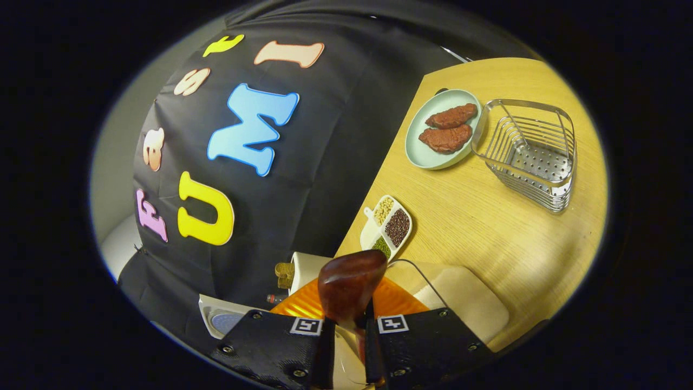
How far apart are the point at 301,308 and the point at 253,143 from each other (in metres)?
0.61

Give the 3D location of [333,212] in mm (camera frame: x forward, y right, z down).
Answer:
(639, -53, 57)

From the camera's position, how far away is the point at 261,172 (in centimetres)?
55.8

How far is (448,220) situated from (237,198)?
2.167 ft

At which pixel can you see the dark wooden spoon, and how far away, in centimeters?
[351, 284], 6.5 centimeters

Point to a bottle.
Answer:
(274,298)

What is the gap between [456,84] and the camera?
0.903 feet

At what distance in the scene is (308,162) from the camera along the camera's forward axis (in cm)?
57.1

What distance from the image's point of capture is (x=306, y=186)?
59.5 cm

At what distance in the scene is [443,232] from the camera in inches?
9.40

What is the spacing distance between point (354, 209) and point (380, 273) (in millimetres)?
578

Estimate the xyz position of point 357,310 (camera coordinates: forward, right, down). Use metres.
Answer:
(0.071, 0.005, 0.063)

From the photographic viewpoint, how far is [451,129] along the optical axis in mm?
256

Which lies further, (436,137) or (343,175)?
(343,175)

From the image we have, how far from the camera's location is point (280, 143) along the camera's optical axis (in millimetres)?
538

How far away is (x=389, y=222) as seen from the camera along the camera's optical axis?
368 mm

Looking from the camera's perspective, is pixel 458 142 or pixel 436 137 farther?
pixel 436 137

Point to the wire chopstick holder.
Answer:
(533, 151)

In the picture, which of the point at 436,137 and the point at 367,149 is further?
the point at 367,149

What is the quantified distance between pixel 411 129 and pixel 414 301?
0.40 meters
